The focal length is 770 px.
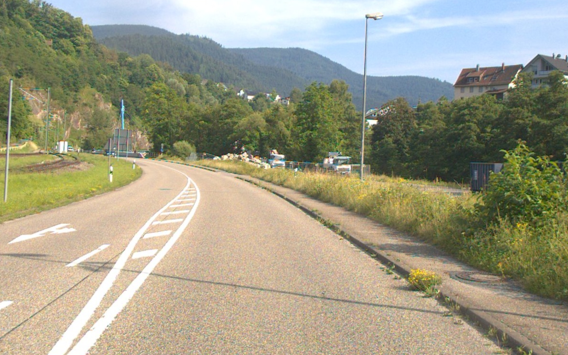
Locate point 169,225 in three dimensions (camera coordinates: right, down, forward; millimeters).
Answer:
(-2814, 1122, 19074)

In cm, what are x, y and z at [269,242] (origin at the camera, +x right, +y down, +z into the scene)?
(-29, 122, 1539)

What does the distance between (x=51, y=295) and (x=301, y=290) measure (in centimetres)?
298

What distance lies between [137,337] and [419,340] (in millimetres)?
2511

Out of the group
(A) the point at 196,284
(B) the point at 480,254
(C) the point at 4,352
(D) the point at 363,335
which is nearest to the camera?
(C) the point at 4,352

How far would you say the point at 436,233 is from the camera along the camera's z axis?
15.0m

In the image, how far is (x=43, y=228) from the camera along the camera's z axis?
18.0 metres

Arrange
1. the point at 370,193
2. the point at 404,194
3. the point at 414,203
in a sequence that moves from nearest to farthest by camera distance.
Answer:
the point at 414,203, the point at 404,194, the point at 370,193

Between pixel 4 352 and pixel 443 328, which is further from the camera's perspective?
pixel 443 328

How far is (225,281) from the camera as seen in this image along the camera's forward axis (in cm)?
1013

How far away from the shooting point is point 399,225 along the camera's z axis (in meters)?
18.1

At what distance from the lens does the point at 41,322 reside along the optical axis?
7406mm

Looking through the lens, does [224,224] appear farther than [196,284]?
Yes

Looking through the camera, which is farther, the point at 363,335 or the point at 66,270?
the point at 66,270

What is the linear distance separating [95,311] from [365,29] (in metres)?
29.6

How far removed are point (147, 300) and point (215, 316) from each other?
1206mm

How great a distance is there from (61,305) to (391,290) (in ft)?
13.1

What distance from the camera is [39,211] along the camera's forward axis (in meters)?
23.4

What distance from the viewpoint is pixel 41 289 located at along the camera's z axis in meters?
9.20

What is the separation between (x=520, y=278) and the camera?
10.4 m

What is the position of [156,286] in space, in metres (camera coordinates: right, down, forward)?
(-1.58, 1.29, 9.63)

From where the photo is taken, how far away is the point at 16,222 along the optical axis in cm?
1955

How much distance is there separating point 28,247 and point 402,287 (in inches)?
286
